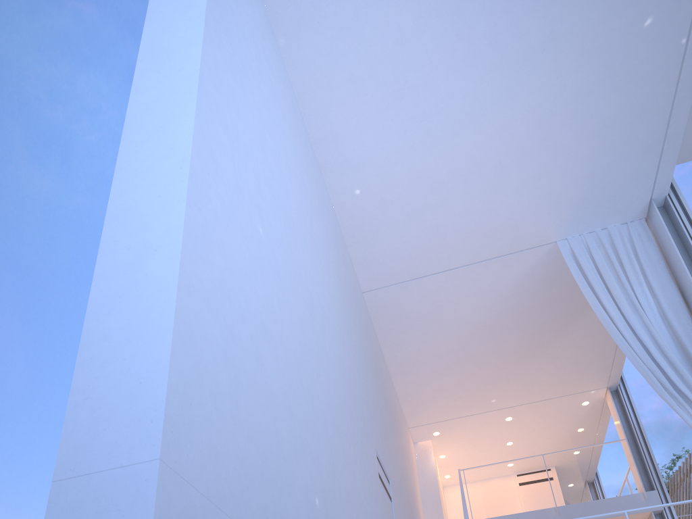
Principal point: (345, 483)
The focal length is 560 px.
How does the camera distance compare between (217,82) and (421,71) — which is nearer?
(217,82)

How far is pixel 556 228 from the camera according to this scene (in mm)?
3307

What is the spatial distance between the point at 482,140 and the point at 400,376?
6.15 ft

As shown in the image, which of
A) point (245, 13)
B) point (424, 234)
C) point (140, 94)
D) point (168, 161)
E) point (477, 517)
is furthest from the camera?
point (477, 517)

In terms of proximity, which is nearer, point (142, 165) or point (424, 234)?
point (142, 165)

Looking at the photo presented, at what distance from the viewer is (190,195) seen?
1140 mm

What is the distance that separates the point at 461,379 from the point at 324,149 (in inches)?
86.8

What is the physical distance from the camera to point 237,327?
1.26 metres

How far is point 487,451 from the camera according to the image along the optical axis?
5.62 meters

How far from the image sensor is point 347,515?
78.4 inches

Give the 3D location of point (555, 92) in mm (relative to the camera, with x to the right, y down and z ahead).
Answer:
(991, -1849, 2636)

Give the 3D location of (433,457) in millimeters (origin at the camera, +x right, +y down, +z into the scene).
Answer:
(827, -238, 5254)

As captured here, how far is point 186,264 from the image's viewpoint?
106 cm

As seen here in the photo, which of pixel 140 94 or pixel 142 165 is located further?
pixel 140 94

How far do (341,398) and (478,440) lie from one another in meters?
3.40

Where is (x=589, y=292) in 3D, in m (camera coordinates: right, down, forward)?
(1.38, -1.08, 3.15)

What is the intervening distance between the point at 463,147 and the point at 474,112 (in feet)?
0.56

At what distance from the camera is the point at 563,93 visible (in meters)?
2.64

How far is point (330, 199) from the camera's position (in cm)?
304

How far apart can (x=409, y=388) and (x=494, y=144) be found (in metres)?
2.01

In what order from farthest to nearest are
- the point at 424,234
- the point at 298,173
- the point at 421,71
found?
1. the point at 424,234
2. the point at 421,71
3. the point at 298,173

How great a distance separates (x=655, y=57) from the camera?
99.5 inches

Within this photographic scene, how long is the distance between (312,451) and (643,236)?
2.73m
